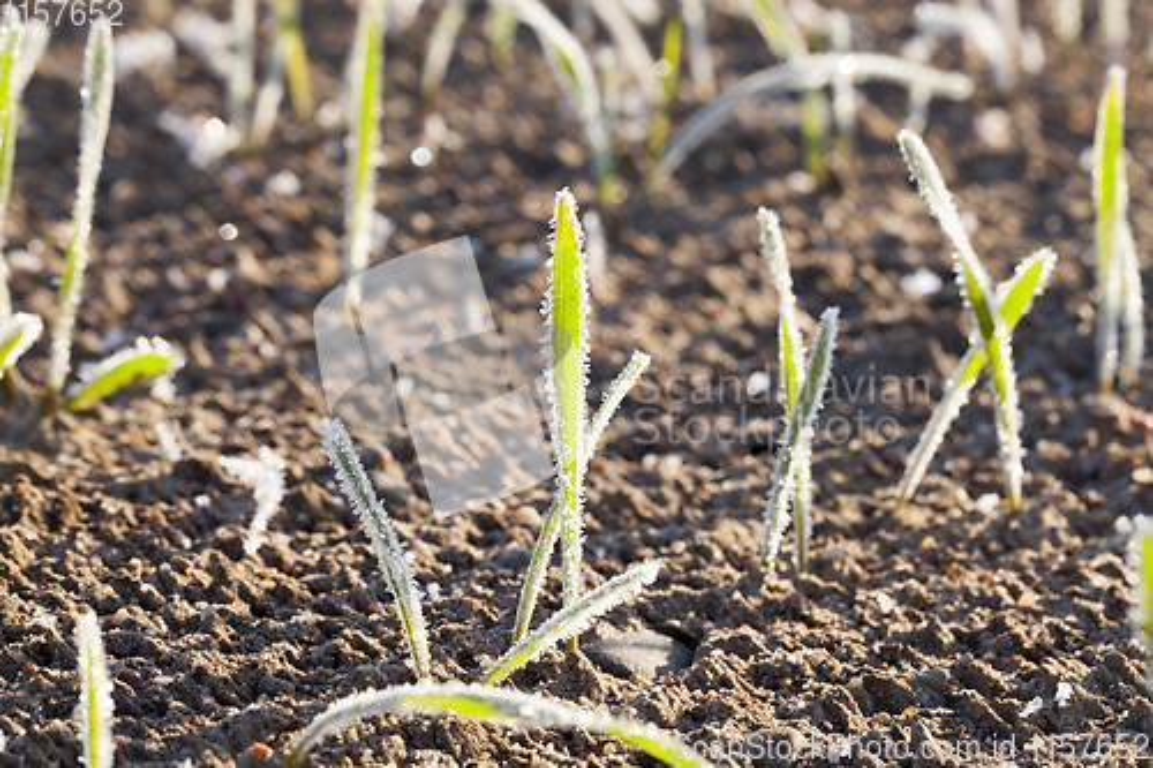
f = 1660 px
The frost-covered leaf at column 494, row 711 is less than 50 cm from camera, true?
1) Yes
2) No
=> 1
